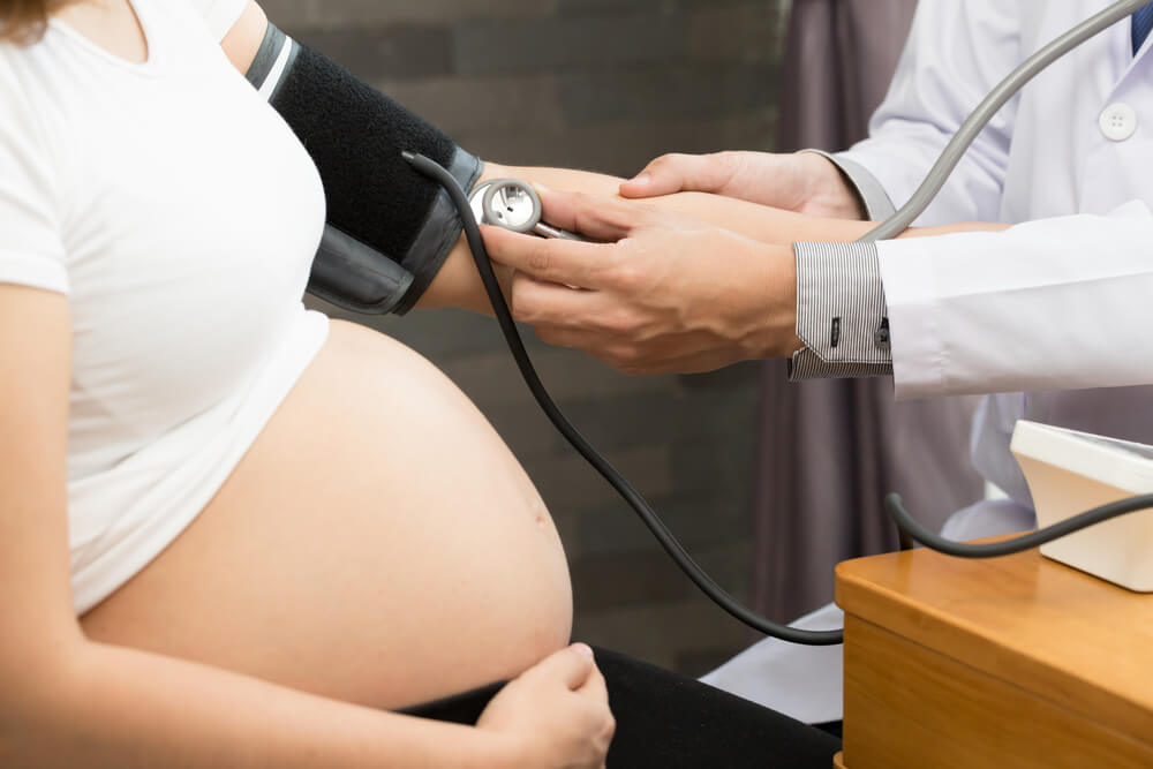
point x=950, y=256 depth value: 95 centimetres
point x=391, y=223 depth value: 96 centimetres
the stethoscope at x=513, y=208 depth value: 96 centimetres
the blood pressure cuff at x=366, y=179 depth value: 95 centimetres
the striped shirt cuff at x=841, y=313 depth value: 95 centimetres
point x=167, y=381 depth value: 75 centimetres
